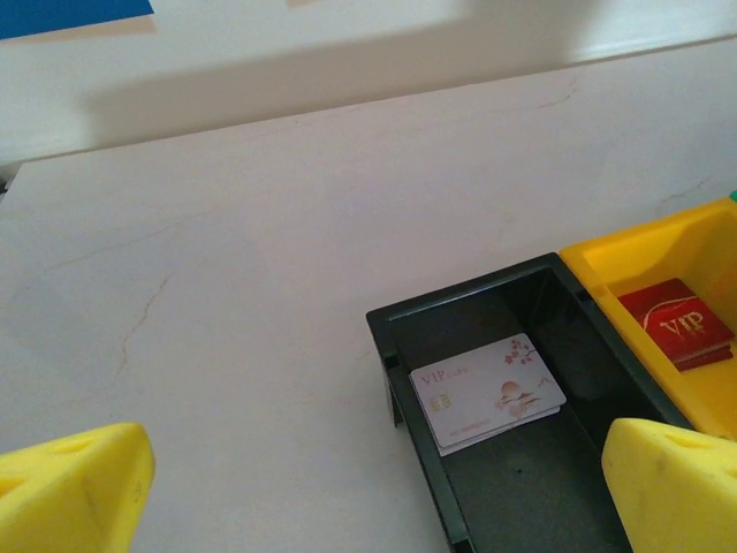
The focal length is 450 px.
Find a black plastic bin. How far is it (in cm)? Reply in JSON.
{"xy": [523, 490], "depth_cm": 25.8}
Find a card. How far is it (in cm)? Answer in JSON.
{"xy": [495, 386], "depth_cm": 29.1}
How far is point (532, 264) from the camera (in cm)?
26.3
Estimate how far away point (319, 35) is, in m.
0.478
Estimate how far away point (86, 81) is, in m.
0.481
